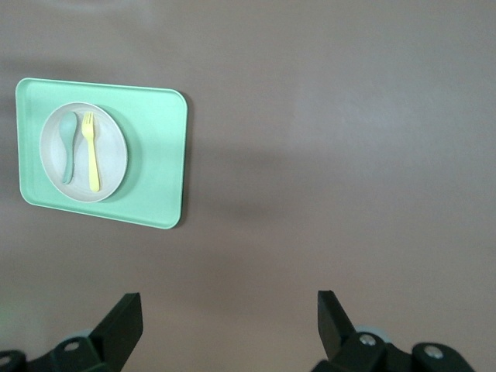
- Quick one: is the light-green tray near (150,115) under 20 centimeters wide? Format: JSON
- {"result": false}
